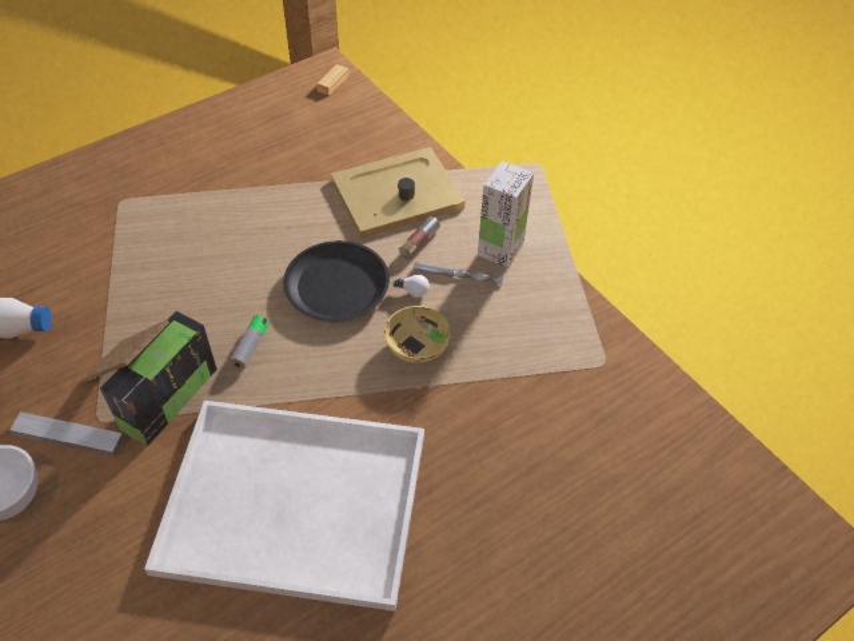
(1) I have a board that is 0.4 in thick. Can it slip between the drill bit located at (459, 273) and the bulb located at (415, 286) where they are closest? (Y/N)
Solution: Y
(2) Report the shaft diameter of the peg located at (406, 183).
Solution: 0.9 in
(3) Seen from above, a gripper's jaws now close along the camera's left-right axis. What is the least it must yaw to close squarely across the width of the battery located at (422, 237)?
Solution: 33 degrees
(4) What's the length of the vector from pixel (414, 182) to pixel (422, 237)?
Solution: 3.6 in
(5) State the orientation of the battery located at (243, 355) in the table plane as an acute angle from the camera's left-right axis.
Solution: 73 degrees
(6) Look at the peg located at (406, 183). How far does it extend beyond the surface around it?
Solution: 0.9 in
